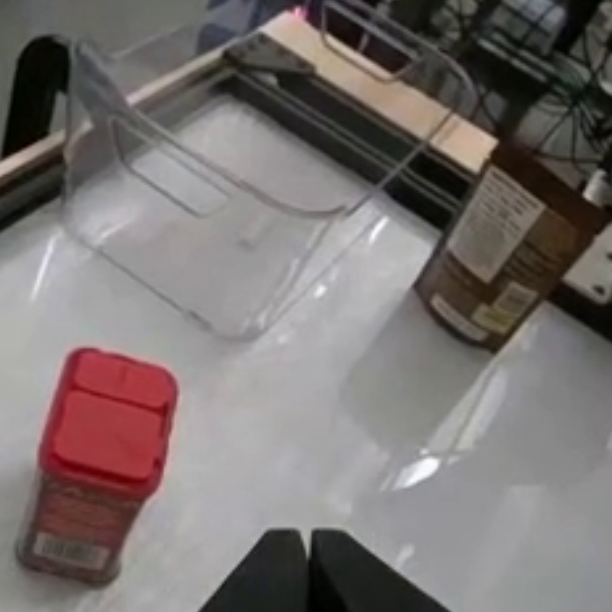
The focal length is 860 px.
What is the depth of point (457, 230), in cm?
53.3
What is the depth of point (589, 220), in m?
0.48
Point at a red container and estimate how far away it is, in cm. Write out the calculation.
Position in the image: (117, 391)
Edge pixels: (72, 576), (127, 356)
Apparent size = sqrt((127 - 72)**2 + (576 - 356)**2) = 227 px
Real size ~ 9.8 cm
Distance = focal length * real size / apparent size = 860 * 9.8 / 227 = 37.1 cm
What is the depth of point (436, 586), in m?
0.44
